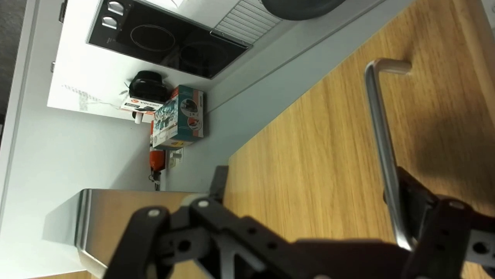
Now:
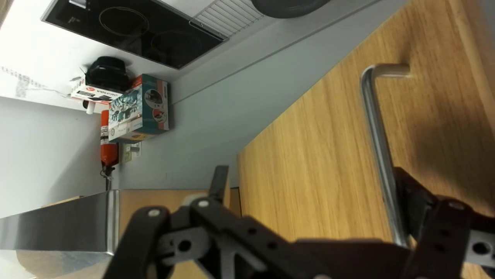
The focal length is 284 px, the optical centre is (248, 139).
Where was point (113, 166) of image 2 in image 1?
[159, 171]
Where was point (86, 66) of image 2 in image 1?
[129, 80]
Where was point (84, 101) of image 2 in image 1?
[133, 112]
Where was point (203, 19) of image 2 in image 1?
[223, 28]
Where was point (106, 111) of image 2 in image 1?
[153, 121]
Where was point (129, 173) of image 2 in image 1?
[173, 177]
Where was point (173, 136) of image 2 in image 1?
[209, 143]
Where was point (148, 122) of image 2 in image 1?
[183, 130]
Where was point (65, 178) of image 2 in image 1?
[120, 181]
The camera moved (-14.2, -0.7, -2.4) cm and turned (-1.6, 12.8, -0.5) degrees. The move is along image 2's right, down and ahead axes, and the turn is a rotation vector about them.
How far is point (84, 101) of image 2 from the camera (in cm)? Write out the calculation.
Match in image 1: (133, 112)
Lens distortion: small
Corrected for the turn = (133, 112) rotated by (1.6, -12.8, 0.5) degrees = (50, 98)
Disparity in x = 50 − 84 = -34 px
Pixels from centre = 50 − 248 = -198 px
Depth = (focal length × move right − pixels from centre × move ahead) ÷ disparity = (284 × (-14.2) − (-198) × (-2.4)) ÷ (-34) = (-4032.8 − 475.2) ÷ (-34) = -4508 ÷ (-34) = 132.6 cm
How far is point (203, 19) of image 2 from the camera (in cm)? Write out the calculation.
Match in image 1: (223, 28)
Lens distortion: small
Corrected for the turn = (223, 28) rotated by (1.6, -12.8, 0.5) degrees = (157, 13)
Disparity in x = 157 − 203 = -46 px
Pixels from centre = 157 − 248 = -91 px
Depth = (focal length × move right − pixels from centre × move ahead) ÷ disparity = (284 × (-14.2) − (-91) × (-2.4)) ÷ (-46) = (-4032.8 − 218.4) ÷ (-46) = -4251.2 ÷ (-46) = 92.4 cm
